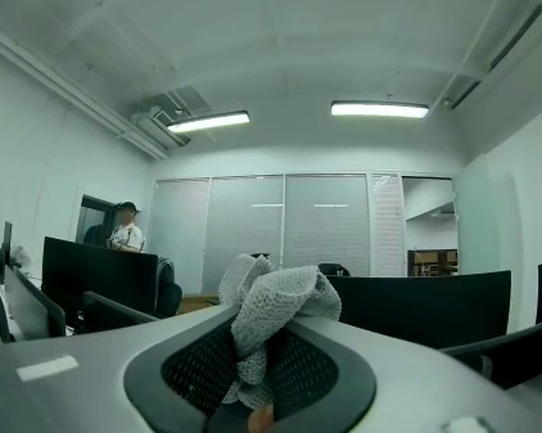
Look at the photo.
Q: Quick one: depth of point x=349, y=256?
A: 240.6 cm
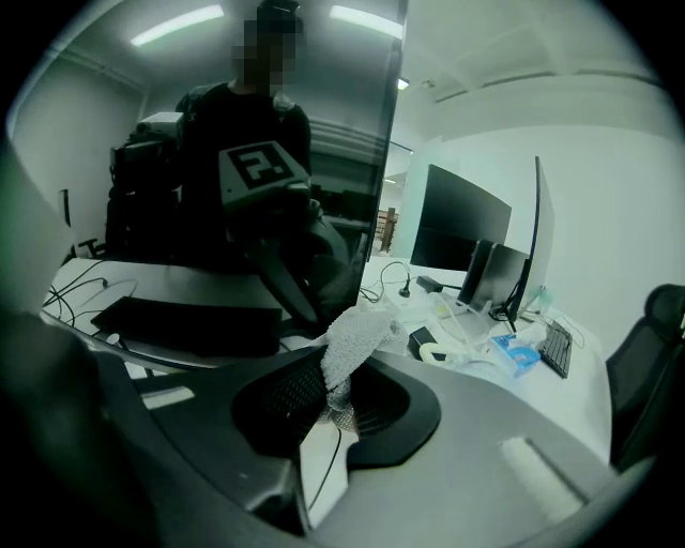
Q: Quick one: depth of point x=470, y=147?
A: 165.4 cm
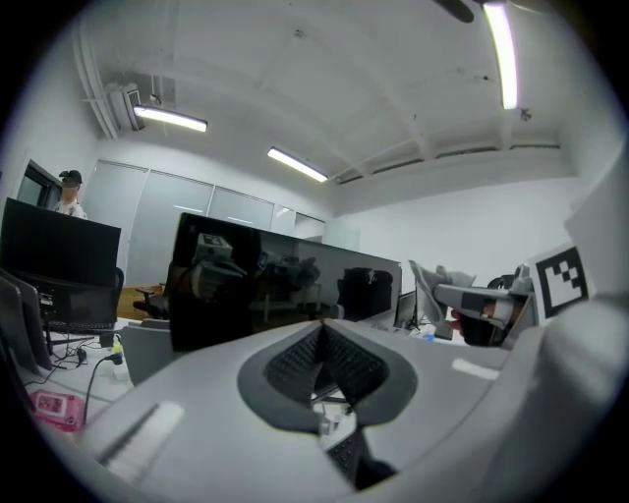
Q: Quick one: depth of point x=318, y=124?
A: 217.2 cm
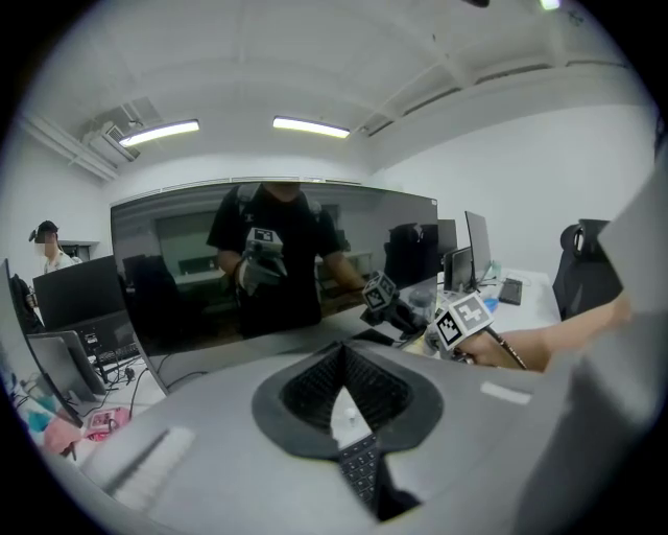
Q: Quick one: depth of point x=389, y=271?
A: 31.3 cm
